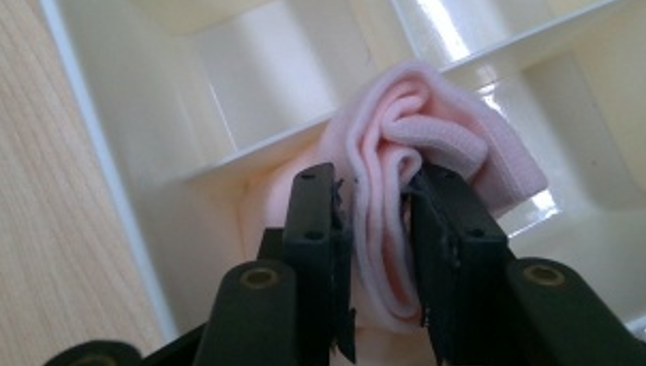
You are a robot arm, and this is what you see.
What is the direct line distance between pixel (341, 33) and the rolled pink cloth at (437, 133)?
~9.3 centimeters
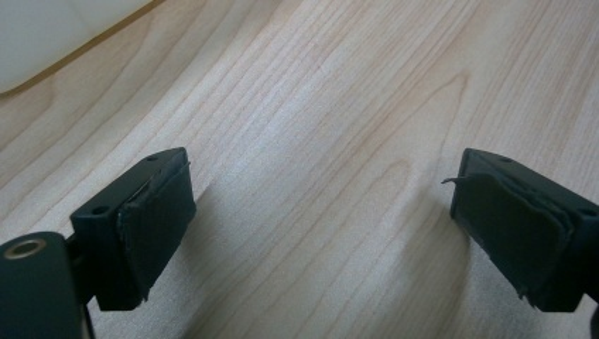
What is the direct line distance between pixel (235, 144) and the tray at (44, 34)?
~8.1 centimeters
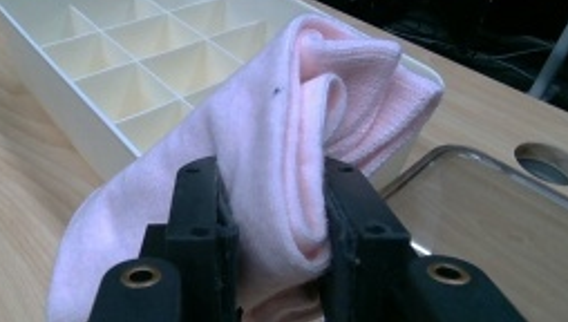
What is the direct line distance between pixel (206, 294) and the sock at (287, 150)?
~2.8 centimeters
